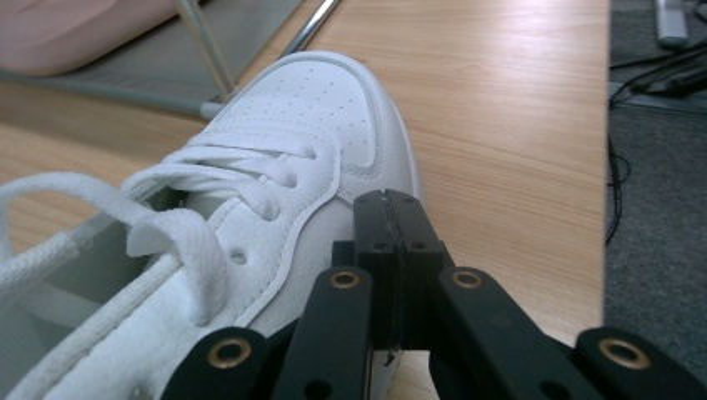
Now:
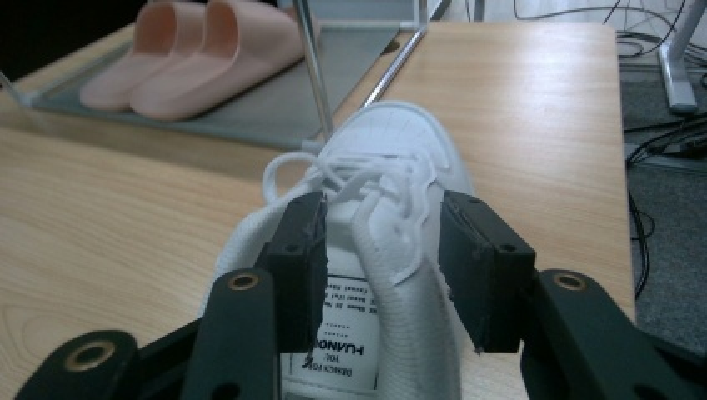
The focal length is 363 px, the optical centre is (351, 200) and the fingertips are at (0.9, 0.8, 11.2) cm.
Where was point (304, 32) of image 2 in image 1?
out of view
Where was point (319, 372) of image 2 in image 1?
out of view
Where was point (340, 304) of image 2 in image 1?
out of view
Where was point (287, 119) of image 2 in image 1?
[192, 73]
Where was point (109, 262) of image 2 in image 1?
out of view
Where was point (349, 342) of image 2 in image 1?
out of view
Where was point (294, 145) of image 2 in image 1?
[192, 109]
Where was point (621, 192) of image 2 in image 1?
[600, 171]
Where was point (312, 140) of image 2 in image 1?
[215, 102]
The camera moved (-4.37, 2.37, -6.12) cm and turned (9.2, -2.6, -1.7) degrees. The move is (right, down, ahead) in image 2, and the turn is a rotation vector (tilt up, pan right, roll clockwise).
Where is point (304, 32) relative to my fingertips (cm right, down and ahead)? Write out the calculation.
Match in image 1: out of view, so can't triangulate
Estimated depth ≈ 23.0 cm
Right of the camera = (x − centre x) × depth / focal length = (304 − 351) × 23.0 / 363 = -3.0 cm
Down from the camera = (y − centre y) × depth / focal length = (32 − 200) × 23.0 / 363 = -10.6 cm
Offset = (right, down, depth) − fingertips = (-3.0, -10.6, 23.0) − (0.9, 0.8, 11.2) = (-3.9, -11.4, 11.8) cm
Between the fingers? no
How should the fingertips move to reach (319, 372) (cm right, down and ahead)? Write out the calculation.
Match in image 1: out of view, so can't triangulate
Estimated depth ≈ 11.5 cm
Right of the camera = (x − centre x) × depth / focal length = (319 − 351) × 11.5 / 363 = -1.0 cm
Down from the camera = (y − centre y) × depth / focal length = (372 − 200) × 11.5 / 363 = 5.4 cm
Offset = (right, down, depth) − fingertips = (-1.0, 5.4, 11.5) − (0.9, 0.8, 11.2) = (-1.9, 4.6, 0.3) cm
Between the fingers? no
